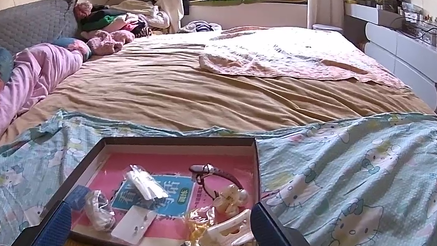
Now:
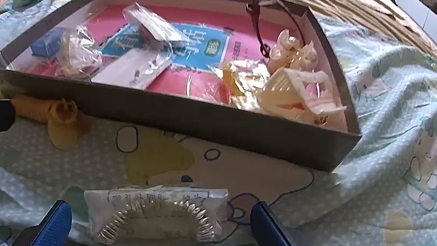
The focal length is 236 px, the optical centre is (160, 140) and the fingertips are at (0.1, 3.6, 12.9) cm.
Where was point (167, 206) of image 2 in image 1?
out of view
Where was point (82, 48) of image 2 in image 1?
[102, 211]
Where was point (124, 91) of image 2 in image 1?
out of view
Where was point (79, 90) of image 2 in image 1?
[106, 243]
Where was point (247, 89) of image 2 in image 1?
[197, 234]
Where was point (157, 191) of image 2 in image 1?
out of view
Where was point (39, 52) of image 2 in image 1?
[71, 205]
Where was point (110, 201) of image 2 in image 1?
out of view
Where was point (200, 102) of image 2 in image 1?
out of view
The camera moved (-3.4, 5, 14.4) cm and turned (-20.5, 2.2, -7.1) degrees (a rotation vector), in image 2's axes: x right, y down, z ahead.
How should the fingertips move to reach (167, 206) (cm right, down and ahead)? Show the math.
Match in image 1: out of view, so can't triangulate
Depth by eye ≈ 10.4 cm
Right of the camera = (x − centre x) × depth / focal length = (167 − 160) × 10.4 / 236 = 0.3 cm
Down from the camera = (y − centre y) × depth / focal length = (206 − 140) × 10.4 / 236 = 2.9 cm
From the fingertips = (right, down, depth) − fingertips = (0.3, 2.9, 10.4) − (0.1, 3.6, 12.9) = (0.2, -0.7, -2.5) cm
Would closing now pinch that exact spot? maybe
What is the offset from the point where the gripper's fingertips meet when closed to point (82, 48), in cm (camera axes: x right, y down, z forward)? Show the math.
Match in image 1: (102, 211)
Lens distortion: too large to triangulate
Depth by eye ≈ 18.0 cm
Right of the camera ≈ -6.6 cm
Down from the camera ≈ -7.7 cm
From the fingertips = (right, down, depth) − fingertips = (-6.6, -7.7, 18.0) − (0.1, 3.6, 12.9) = (-6.7, -11.3, 5.1) cm
Would closing now pinch that exact spot? no
